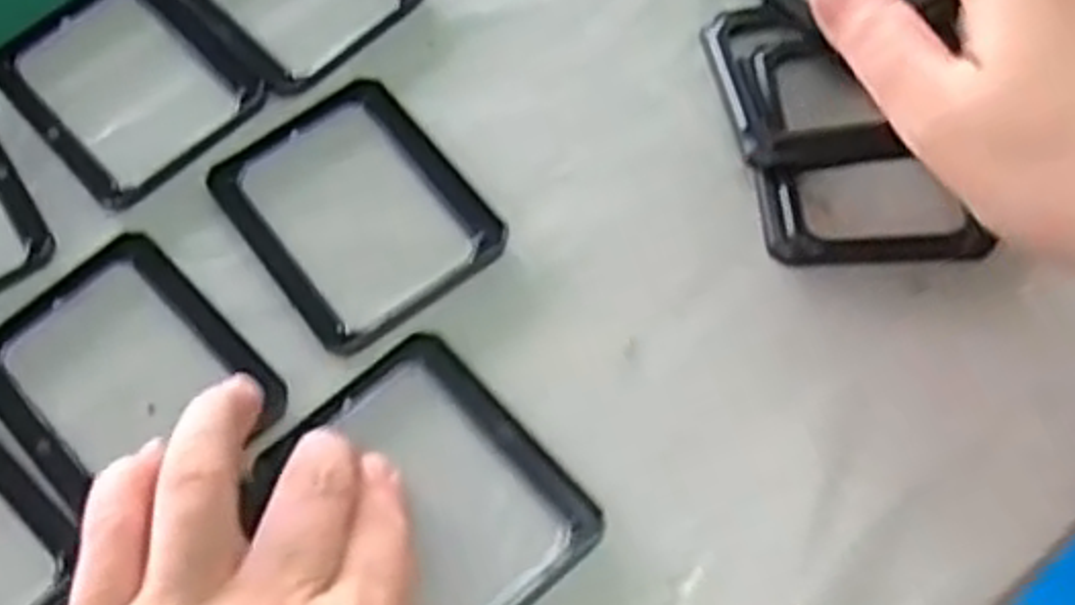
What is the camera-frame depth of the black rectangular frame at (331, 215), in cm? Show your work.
Opposite edges: (293, 118), (432, 303)
True span parallel to the image plane ≈ 7.3 cm
Span in the image = √((432 - 293)² + (303 - 118)²) = 231 px
Focal length ≈ 1200 px
Depth = focal length · true span / span in the image = 1200 · 7.3 / 231 = 37.9 cm
